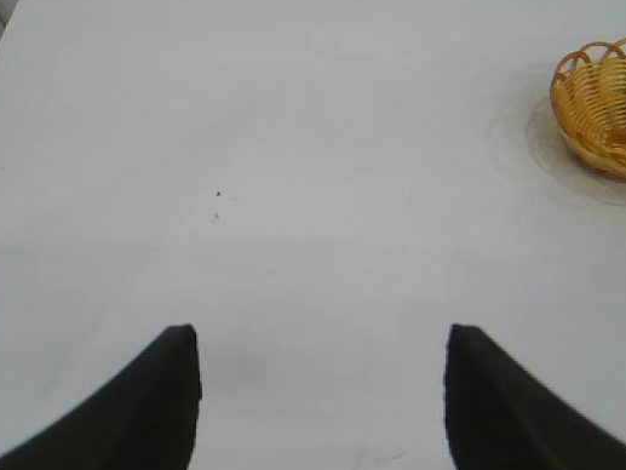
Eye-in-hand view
Need depth of point x=529, y=168 from the camera.
422 mm
Distance of point x=583, y=305 relative to point x=384, y=28?
271 mm
I wonder if point x=246, y=262 is further away from the camera than point x=384, y=28. Write 1 for yes and 0 for no.
0
What's the z-distance of point x=461, y=189 from the camera?
413 mm
Which is further off, point x=583, y=305 or point x=151, y=407?
point x=583, y=305
How far off is point x=576, y=116 from whoever took this picture?
415 mm
